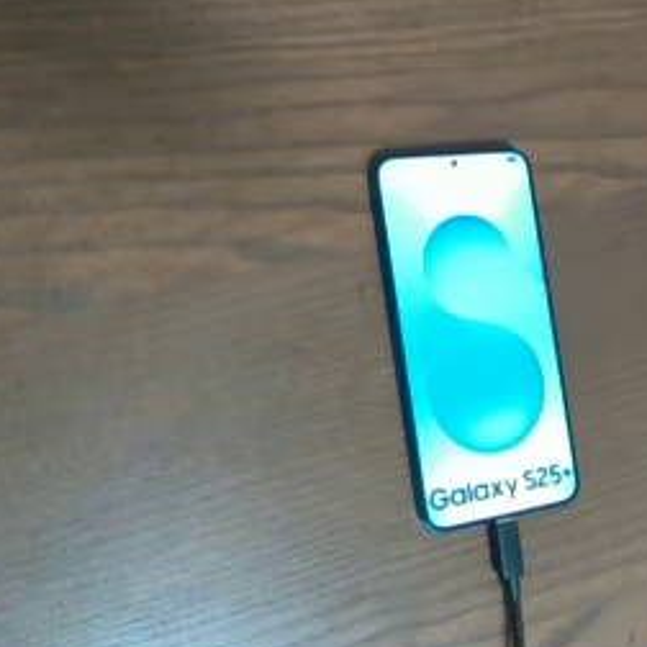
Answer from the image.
Operator: If a marble started at the phone and rolled straight toward the left edge of the photo, would it cross the photo's centre line?
Robot: yes
Operator: Going by the picture, should the phone be shifted left or right to make it less off-centre?
Robot: left
